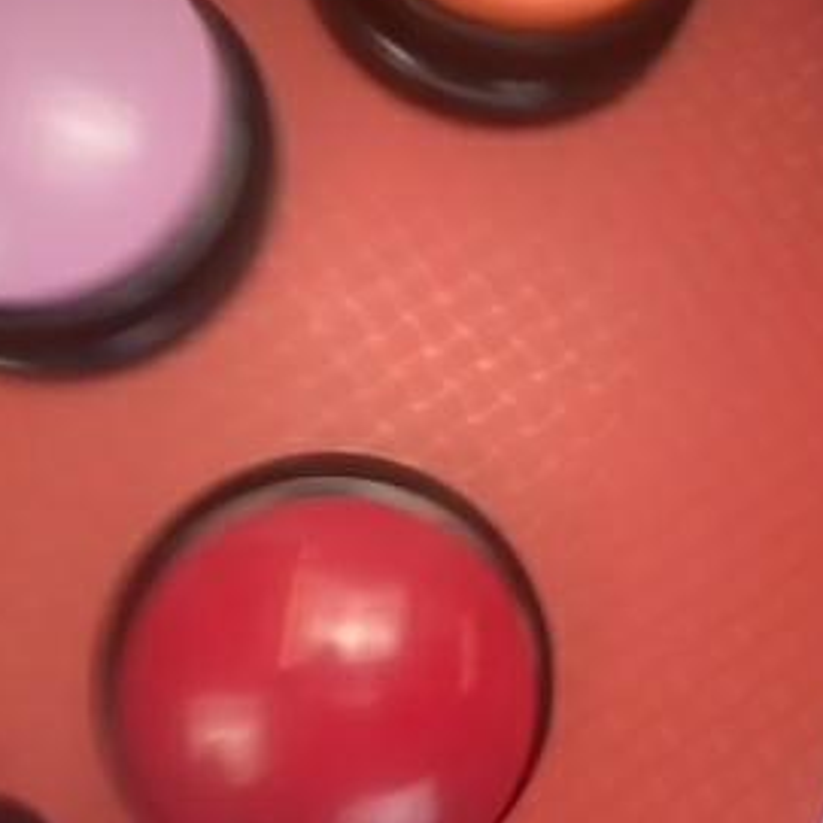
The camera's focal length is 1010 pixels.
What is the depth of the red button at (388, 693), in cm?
17.6
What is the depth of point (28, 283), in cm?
17.4
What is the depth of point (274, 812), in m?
0.17
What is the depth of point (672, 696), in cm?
21.3
